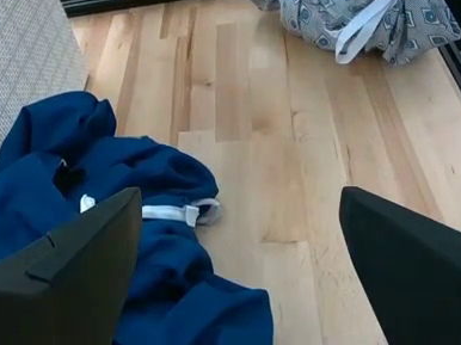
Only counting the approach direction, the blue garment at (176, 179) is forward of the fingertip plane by 8.5 inches.
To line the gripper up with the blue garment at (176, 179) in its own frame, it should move 1.5 inches to the left and 4.0 inches down.
